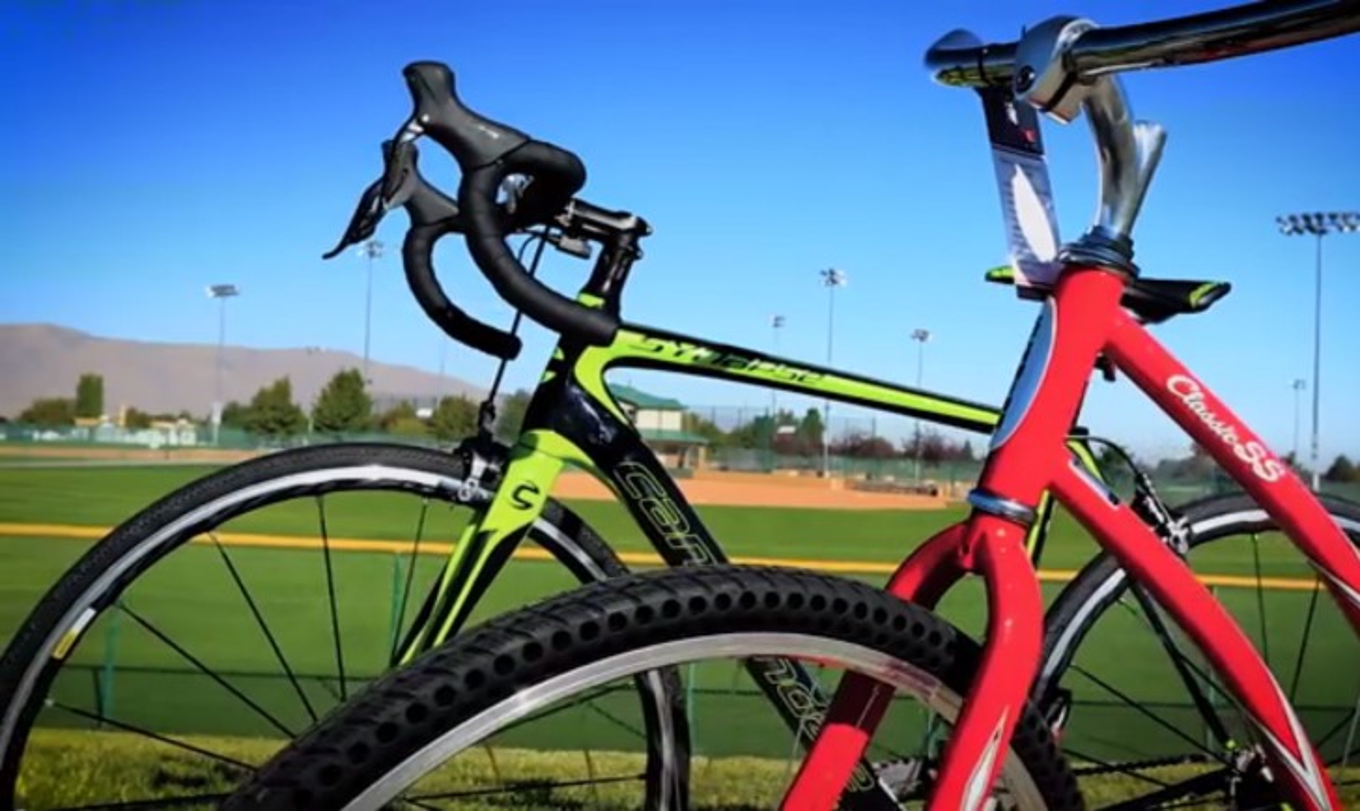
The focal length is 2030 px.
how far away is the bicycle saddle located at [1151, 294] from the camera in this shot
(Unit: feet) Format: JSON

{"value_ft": 6.7}

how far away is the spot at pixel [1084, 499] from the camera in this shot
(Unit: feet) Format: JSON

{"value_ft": 5.7}

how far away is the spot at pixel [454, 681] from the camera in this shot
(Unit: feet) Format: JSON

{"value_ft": 4.7}

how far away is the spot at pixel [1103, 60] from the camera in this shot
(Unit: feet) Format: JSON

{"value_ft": 5.5}

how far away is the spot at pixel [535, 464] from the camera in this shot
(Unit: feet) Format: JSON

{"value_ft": 7.3}

